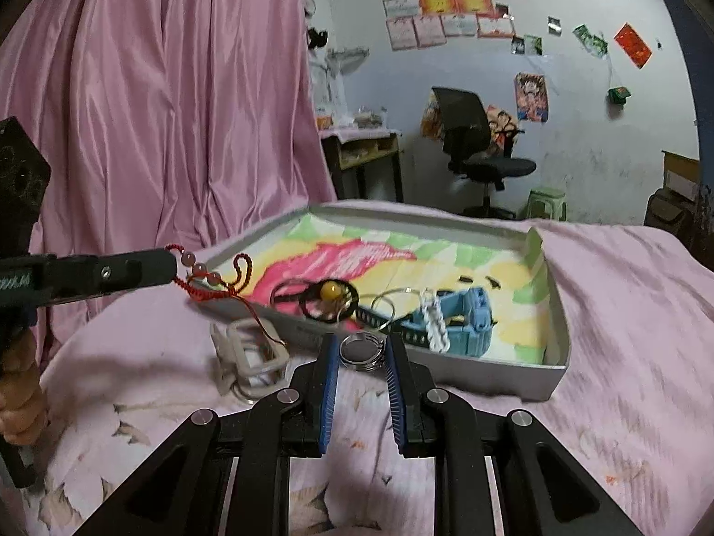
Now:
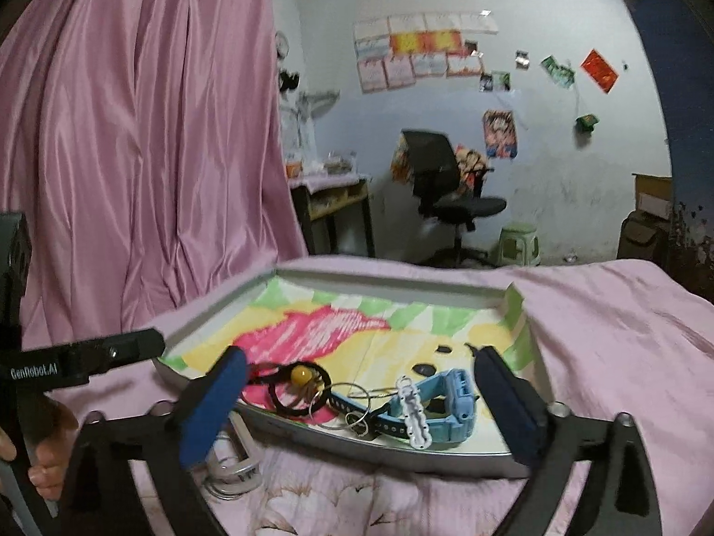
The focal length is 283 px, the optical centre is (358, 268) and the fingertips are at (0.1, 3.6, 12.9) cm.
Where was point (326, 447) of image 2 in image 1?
[350, 354]
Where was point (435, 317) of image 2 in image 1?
[459, 252]
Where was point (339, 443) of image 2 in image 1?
[362, 345]
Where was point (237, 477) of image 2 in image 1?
[262, 381]
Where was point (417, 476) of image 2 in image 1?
[436, 383]
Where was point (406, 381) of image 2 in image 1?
[428, 294]
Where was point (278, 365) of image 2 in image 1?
[309, 282]
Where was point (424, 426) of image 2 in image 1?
[443, 332]
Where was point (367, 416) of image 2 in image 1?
[390, 323]
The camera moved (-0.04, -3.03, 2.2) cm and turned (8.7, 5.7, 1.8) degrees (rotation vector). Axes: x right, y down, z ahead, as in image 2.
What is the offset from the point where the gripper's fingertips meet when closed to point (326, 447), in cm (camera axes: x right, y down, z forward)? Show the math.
Match in image 1: (350, 354)
Lens distortion: too large to triangulate
Estimated depth ≈ 15.8 cm
Right of the camera ≈ -2.1 cm
Down from the camera ≈ 11.7 cm
Offset = (right, down, depth) - fingertips = (-2.1, 11.7, 15.8) - (0.1, 3.6, 12.9) = (-2.2, 8.1, 2.9) cm
Between the fingers? no
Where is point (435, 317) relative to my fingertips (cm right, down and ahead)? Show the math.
Match in image 1: (459, 252)
Lens distortion: too large to triangulate
Estimated depth ≈ 33.7 cm
Right of the camera ≈ 9.6 cm
Down from the camera ≈ 6.0 cm
Offset = (right, down, depth) - fingertips = (9.6, 6.0, 33.7) - (0.1, 3.6, 12.9) = (9.5, 2.4, 20.8) cm
Between the fingers? no
